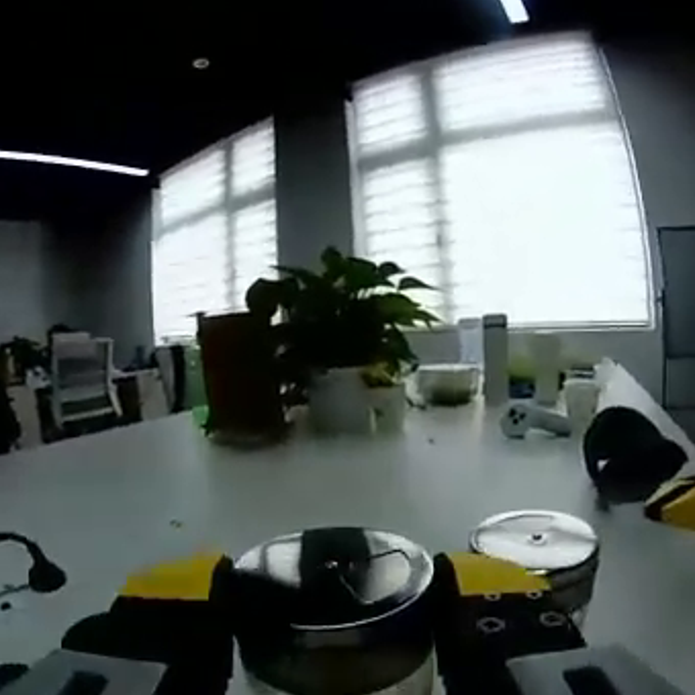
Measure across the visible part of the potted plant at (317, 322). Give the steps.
Physical size ≈ 35.3 cm
Opposite edges: (254, 284), (400, 372)
Size in pixels = √((400 - 254)² + (372 - 284)²) = 170 px
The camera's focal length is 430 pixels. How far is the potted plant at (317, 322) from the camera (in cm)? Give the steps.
Distance = focal length × physical size / size in pixels = 430 × 35.3 / 170 = 89.3 cm
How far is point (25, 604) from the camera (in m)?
0.25
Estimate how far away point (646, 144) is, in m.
1.59
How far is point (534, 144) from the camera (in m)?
1.99
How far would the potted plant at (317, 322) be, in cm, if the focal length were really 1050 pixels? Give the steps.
Distance = focal length × physical size / size in pixels = 1050 × 35.3 / 170 = 218.0 cm
